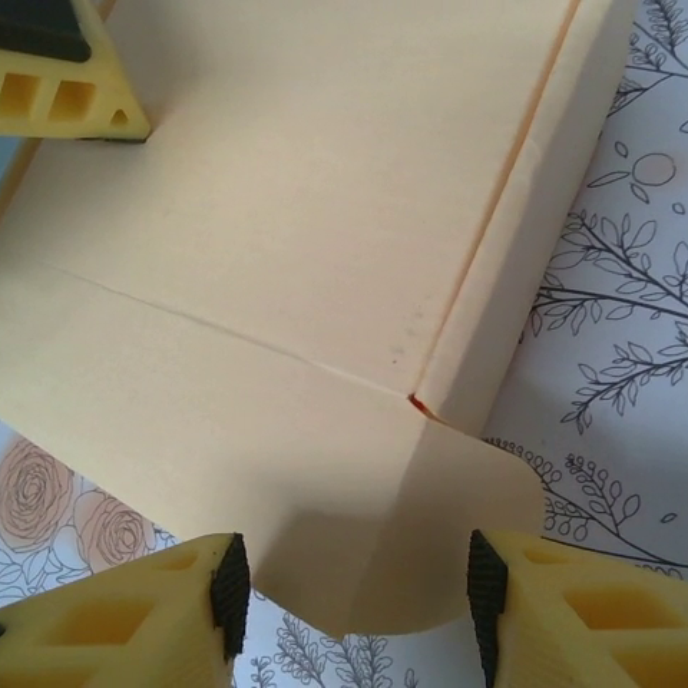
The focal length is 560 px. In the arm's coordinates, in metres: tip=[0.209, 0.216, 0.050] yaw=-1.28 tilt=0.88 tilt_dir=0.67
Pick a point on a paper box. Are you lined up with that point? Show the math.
Paper box: pixel (251, 316)
Where the gripper would land if it went straight down: (359, 556)
Error right in the image: about -0.021 m
Error up in the image: about 0.046 m
Image right, in the arm's axes = (cos(yaw), sin(yaw)) = (cos(-1.28), sin(-1.28)) = (0.287, -0.958)
Image up, in the arm's axes = (-sin(yaw), cos(yaw)) = (0.958, 0.287)
Move = error right * image right + error up * image up = -0.021 * (0.287, -0.958) + 0.046 * (0.958, 0.287) = (0.038, 0.033) m
New position = tip + move = (0.209, 0.216) + (0.038, 0.033) = (0.247, 0.249) m
Length of the move = sqrt(0.038^2 + 0.033^2) = 0.050 m
Lined up (within 0.02 m)? 0.050 >= 0.02, so no
